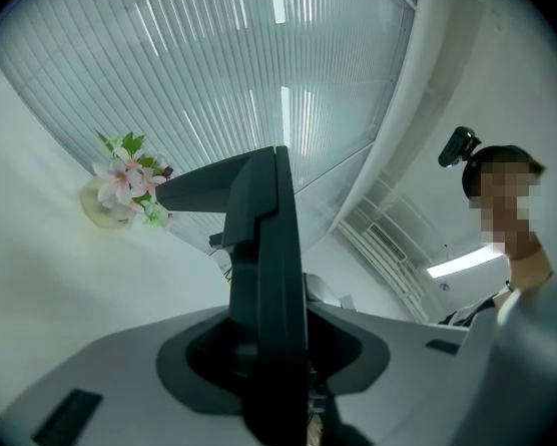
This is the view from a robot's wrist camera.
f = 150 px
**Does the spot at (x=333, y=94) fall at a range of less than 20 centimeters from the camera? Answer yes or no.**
No

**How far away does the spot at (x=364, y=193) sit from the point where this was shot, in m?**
Around 2.53 meters

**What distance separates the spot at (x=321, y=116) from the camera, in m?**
Around 0.58 meters

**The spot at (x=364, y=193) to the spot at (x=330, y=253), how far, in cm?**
Around 129 centimeters

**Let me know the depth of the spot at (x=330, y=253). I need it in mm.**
Around 2900 millimeters

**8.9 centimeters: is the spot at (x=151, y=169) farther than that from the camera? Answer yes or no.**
Yes

